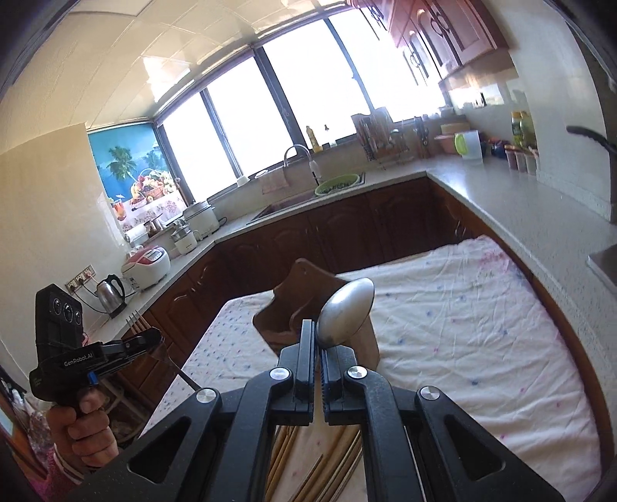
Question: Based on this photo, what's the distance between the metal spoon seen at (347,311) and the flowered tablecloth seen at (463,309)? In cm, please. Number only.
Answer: 34.9

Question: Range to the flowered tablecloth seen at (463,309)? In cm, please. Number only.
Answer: 34.6

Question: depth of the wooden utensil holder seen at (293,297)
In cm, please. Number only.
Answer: 34.7

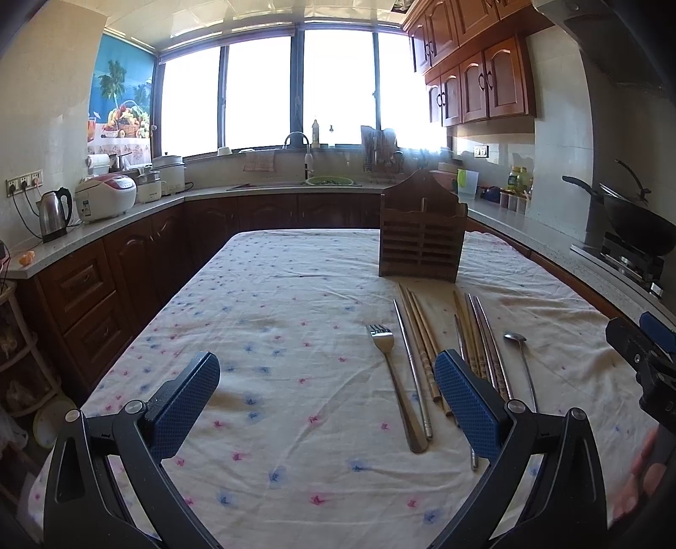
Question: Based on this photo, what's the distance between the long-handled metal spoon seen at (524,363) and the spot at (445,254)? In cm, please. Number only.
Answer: 23.1

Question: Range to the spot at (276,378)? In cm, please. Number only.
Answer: 22.8

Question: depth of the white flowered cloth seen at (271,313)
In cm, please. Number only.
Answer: 33.2

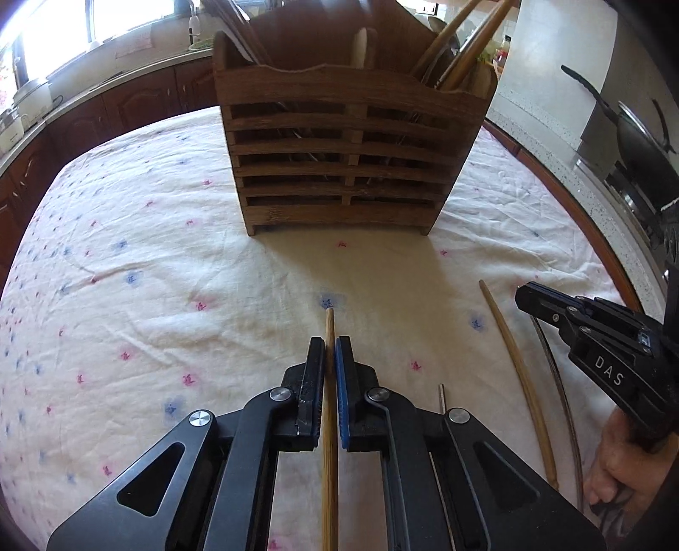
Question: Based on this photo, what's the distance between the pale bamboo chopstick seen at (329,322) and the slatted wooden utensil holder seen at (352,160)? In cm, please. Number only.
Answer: 9.3

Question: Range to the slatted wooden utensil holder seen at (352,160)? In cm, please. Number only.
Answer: 13.8

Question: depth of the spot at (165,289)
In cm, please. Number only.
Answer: 14.8

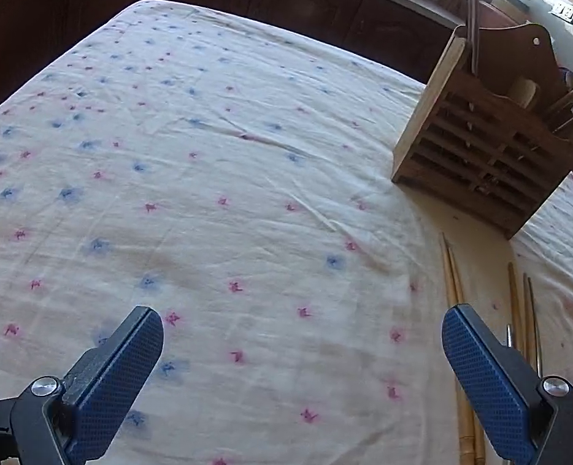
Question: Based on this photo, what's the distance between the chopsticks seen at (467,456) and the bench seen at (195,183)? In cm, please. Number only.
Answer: 23.4

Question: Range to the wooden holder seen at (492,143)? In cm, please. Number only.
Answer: 27.3

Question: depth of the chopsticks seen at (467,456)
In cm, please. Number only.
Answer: 16.5

